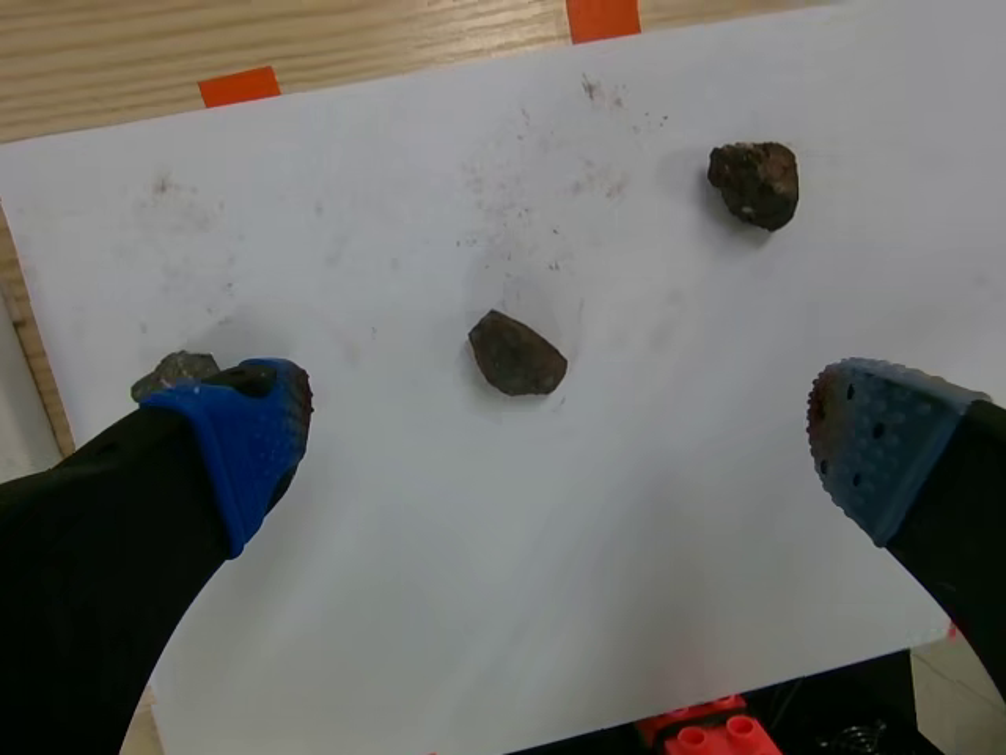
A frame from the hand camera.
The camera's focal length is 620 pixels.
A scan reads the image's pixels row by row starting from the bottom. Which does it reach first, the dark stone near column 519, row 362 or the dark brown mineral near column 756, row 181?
The dark stone
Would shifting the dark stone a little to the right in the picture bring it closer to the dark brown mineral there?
Yes
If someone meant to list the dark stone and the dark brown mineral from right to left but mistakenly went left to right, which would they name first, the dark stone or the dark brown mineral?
The dark stone
